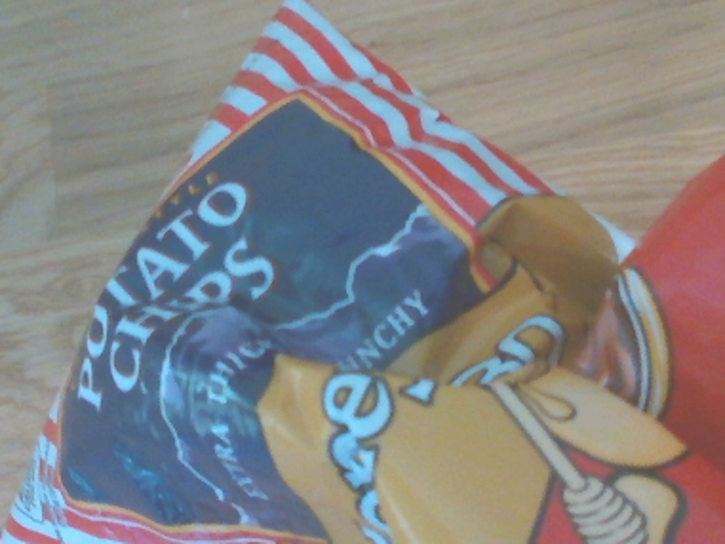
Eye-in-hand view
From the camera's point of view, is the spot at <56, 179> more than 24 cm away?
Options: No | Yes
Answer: Yes
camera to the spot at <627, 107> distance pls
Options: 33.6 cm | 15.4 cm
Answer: 33.6 cm
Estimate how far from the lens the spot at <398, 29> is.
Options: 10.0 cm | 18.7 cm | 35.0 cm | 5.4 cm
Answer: 35.0 cm
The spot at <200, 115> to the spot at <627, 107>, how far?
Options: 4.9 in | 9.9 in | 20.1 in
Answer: 4.9 in
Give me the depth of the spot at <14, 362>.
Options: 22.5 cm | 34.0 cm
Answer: 34.0 cm
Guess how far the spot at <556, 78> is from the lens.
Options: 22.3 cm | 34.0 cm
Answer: 34.0 cm
